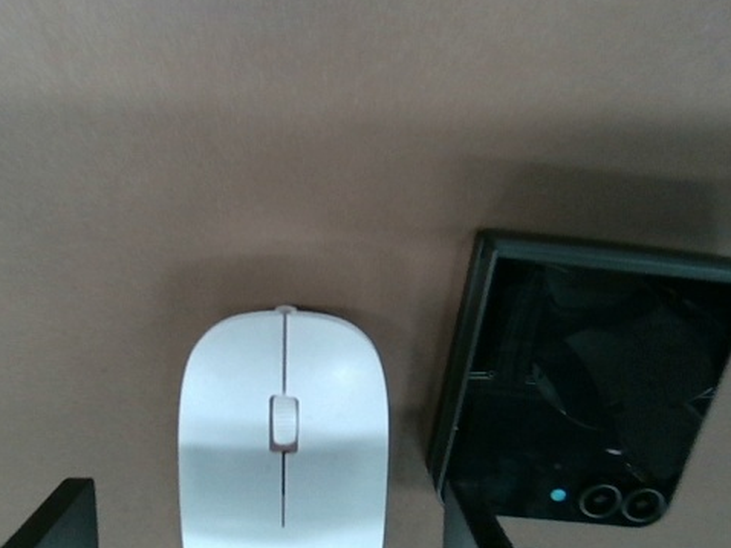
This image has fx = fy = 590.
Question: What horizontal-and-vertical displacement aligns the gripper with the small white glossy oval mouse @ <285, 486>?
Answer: 4 mm right / 11 mm up

